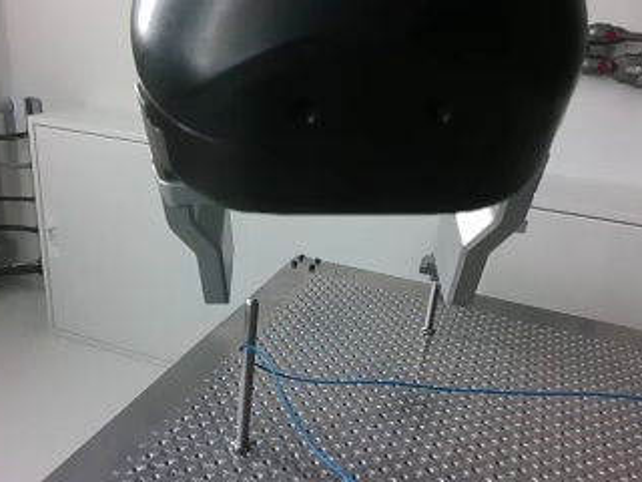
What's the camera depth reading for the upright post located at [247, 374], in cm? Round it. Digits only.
54

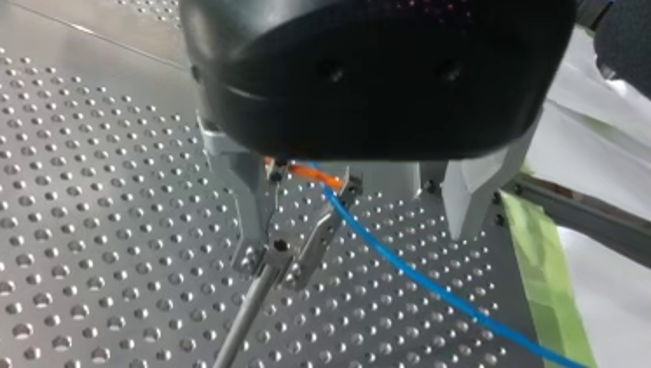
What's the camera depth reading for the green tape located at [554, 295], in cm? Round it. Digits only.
44

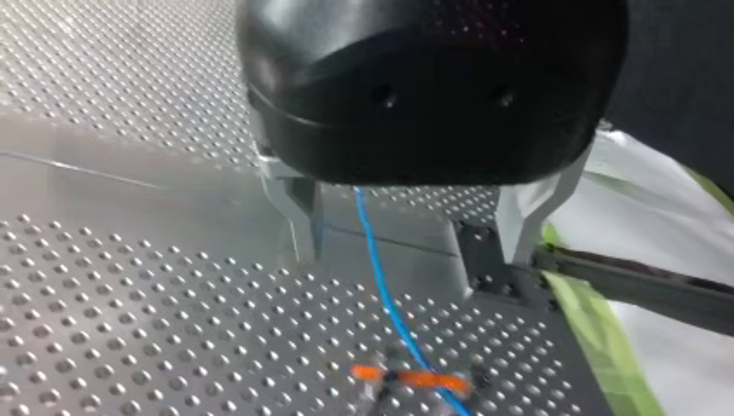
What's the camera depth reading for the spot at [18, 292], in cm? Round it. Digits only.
32

